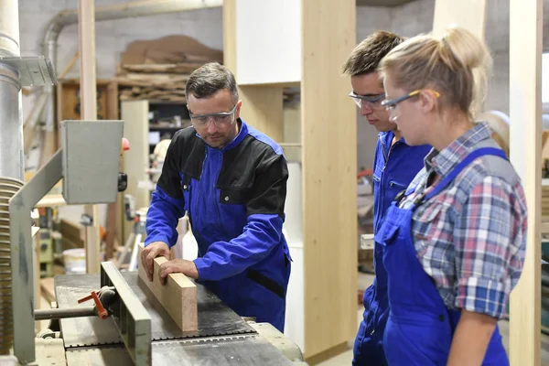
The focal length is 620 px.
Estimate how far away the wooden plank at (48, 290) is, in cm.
505.5
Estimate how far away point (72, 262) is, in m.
5.46
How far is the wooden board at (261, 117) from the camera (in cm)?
376.8
